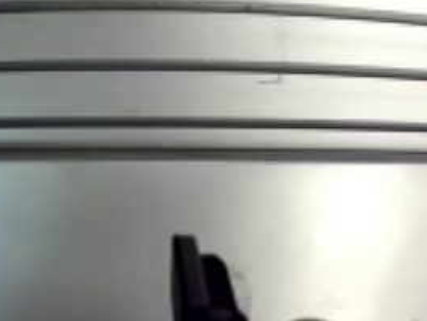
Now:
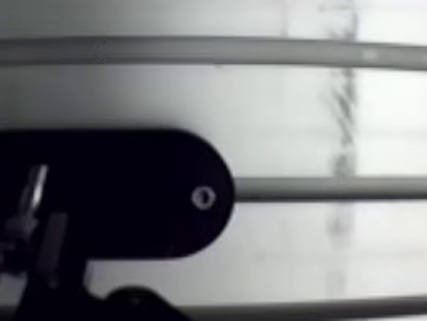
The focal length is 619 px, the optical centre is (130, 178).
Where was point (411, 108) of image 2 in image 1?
out of view
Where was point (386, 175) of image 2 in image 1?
out of view
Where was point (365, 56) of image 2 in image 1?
out of view
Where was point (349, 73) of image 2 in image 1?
out of view
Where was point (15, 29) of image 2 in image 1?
out of view
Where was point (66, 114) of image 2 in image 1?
out of view
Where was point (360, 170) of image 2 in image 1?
out of view
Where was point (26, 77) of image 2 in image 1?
out of view
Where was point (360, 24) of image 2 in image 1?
out of view
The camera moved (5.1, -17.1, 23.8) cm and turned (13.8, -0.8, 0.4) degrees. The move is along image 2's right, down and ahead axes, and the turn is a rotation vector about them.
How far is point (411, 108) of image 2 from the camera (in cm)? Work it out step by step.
Match in image 1: out of view, so can't triangulate
Depth ~ 21.3 cm
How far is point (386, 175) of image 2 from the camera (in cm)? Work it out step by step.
Match in image 1: out of view, so can't triangulate
Depth ~ 21.9 cm
